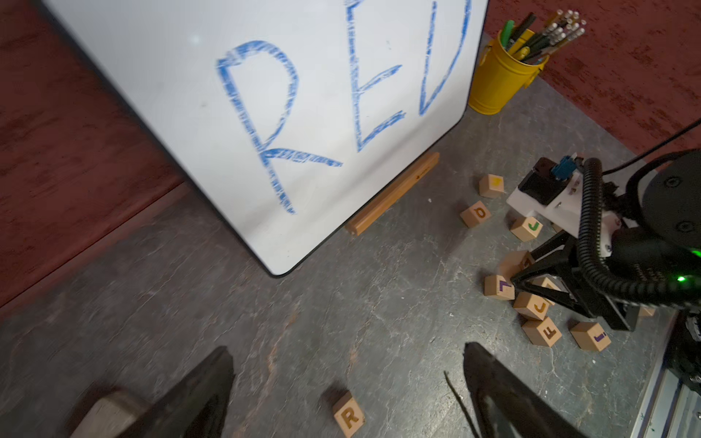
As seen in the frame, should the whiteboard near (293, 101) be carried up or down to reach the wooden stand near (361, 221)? down
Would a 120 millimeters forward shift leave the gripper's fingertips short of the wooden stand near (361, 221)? yep
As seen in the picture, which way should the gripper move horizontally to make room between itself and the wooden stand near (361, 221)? left
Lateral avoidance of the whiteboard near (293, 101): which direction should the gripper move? right
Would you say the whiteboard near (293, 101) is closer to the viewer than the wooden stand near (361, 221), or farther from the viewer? closer
